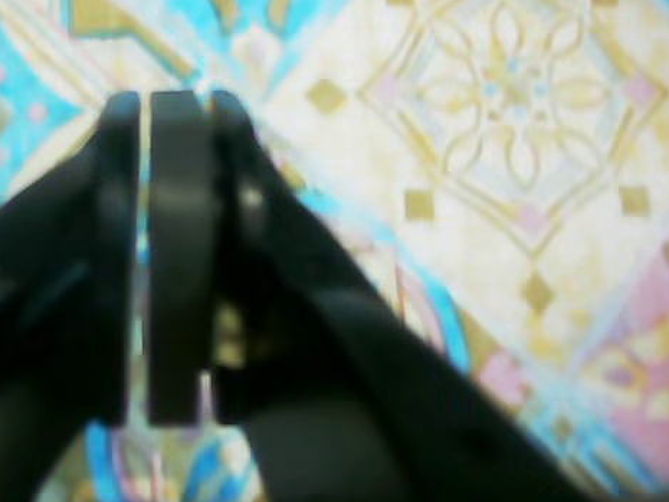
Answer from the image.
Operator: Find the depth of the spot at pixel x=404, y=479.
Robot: Looks like 6.5 centimeters.
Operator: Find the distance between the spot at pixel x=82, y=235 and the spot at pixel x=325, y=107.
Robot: Roughly 11.0 centimeters in a straight line.
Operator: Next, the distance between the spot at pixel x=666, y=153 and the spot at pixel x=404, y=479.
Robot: Estimated: 16.8 centimeters.
